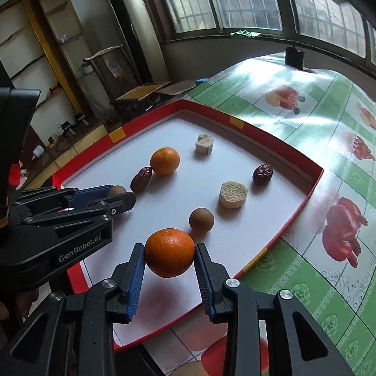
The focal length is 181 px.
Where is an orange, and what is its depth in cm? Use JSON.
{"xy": [170, 252], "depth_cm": 10.7}
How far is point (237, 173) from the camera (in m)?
0.193
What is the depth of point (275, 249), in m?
0.139
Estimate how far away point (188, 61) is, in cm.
138.6
